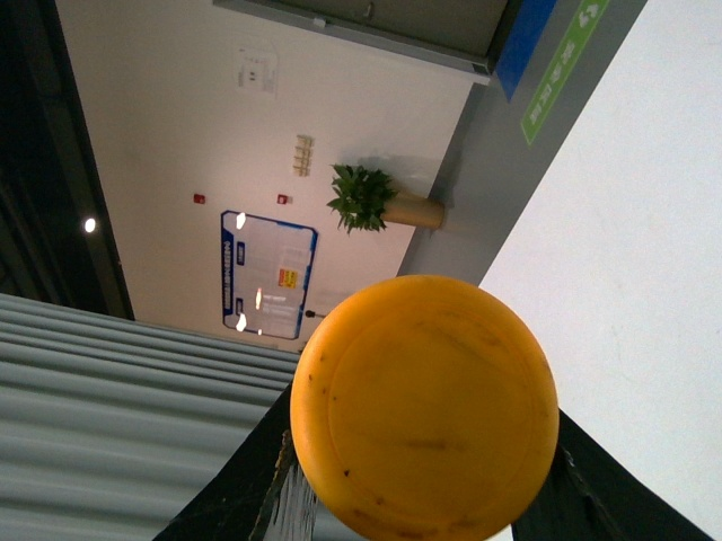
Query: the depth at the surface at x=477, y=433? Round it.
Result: 7 cm.
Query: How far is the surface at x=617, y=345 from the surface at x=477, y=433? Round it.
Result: 38 cm.
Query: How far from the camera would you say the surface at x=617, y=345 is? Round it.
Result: 38 cm.
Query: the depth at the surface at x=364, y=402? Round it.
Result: 7 cm.
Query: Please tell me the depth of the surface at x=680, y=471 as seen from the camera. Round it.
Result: 30 cm.
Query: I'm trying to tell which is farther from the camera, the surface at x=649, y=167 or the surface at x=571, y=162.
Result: The surface at x=571, y=162.
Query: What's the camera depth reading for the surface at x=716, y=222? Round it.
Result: 31 cm.
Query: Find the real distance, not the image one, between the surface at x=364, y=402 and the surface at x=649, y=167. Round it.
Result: 42 cm.
